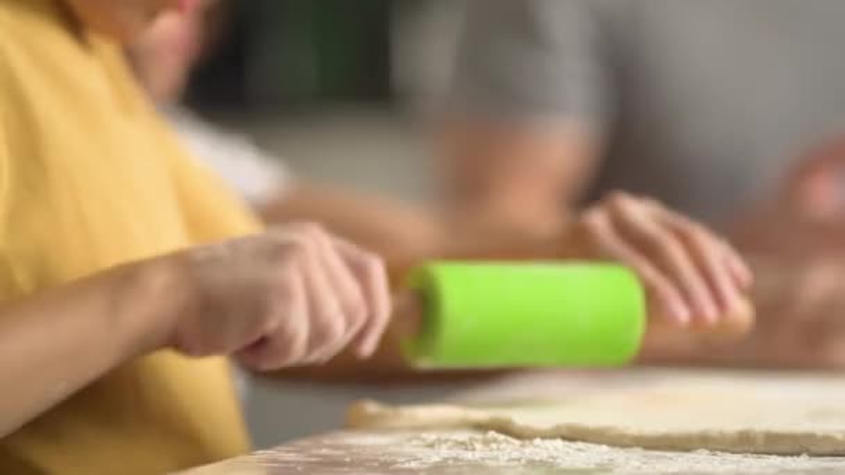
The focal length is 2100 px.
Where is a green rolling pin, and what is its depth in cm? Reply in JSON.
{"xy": [526, 315], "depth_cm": 97.6}
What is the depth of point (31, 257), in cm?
91.0
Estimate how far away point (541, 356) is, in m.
0.996
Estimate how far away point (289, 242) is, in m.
0.892
